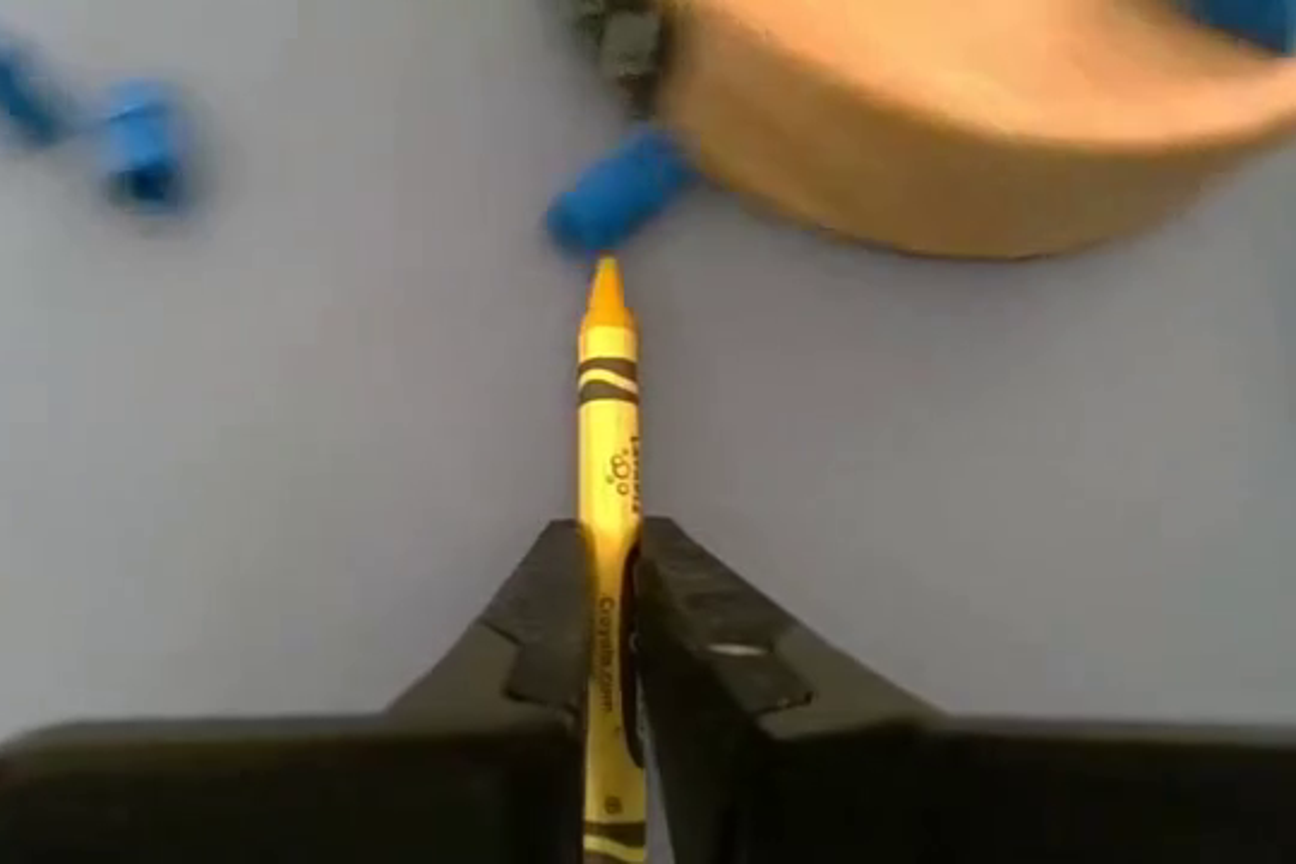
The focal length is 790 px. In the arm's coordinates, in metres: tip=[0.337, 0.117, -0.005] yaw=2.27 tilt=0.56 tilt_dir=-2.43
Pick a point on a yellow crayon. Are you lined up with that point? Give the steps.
Yellow crayon: at (606, 394)
Where the gripper would land: (617, 564)
Gap right in the picture: about -0.002 m
Gap up in the picture: about 0.023 m
Picture right, in the arm's axes = (cos(yaw), sin(yaw)) = (cos(2.27), sin(2.27)) = (-0.644, 0.765)
Picture up, in the arm's axes = (-sin(yaw), cos(yaw)) = (-0.765, -0.644)
Move = gap right * picture right + gap up * picture up = -0.002 * (-0.644, 0.765) + 0.023 * (-0.765, -0.644) = (-0.016, -0.016) m
New position = tip + move = (0.337, 0.117) + (-0.016, -0.016) = (0.321, 0.101) m
Distance to move = sqrt((-0.016)^2 + (-0.016)^2) = 0.023 m
Lined up (within 0.02 m)? 0.023 >= 0.02, so no
